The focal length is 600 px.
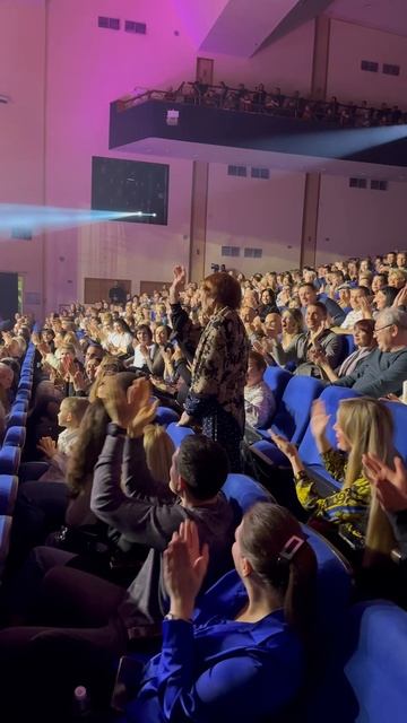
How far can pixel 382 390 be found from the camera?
2000mm

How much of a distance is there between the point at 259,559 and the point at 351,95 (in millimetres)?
11183

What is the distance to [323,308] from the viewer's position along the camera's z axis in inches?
109

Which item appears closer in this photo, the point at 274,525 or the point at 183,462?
the point at 274,525

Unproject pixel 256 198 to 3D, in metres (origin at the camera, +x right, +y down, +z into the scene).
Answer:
(0.92, -2.87, 10.61)

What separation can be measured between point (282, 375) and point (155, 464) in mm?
1155

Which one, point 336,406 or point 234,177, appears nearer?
point 336,406

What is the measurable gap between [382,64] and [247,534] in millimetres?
11696

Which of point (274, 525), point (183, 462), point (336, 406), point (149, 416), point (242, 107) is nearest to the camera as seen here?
point (274, 525)

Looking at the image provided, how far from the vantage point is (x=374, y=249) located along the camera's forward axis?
11156 mm

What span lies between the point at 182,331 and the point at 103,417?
0.58 meters

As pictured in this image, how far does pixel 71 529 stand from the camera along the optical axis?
4.53ft

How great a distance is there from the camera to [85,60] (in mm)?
9719

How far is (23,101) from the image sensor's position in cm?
958

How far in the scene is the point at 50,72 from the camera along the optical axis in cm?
966

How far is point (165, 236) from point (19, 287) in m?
2.60

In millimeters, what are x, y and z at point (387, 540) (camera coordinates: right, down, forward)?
(261, 255, 860)

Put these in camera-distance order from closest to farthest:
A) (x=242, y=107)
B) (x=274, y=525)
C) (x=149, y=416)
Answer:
(x=274, y=525), (x=149, y=416), (x=242, y=107)

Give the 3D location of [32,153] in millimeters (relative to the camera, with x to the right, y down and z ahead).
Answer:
(-2752, -3352, 9711)

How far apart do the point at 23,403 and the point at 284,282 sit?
4.03 m

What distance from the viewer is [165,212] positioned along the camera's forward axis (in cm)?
1035

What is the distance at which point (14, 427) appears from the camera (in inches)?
81.9
